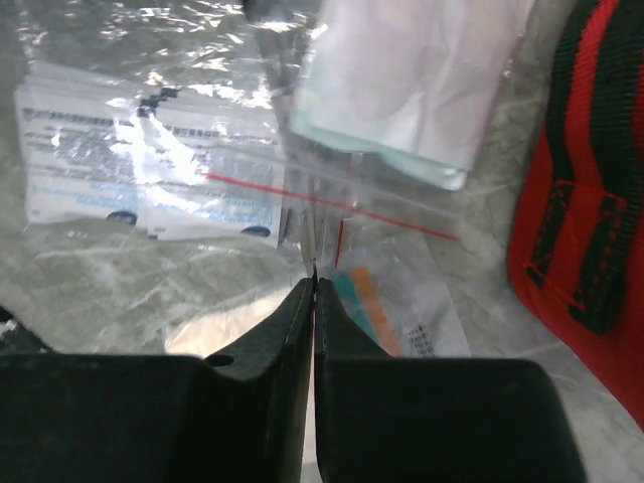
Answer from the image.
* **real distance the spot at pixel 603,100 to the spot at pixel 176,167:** 129 mm.
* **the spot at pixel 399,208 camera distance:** 154 mm.
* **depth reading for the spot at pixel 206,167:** 142 mm.
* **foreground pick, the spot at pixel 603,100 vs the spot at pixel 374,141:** The spot at pixel 603,100.
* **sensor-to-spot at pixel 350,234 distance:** 158 mm.
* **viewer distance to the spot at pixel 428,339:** 172 mm.
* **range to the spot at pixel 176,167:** 141 mm.
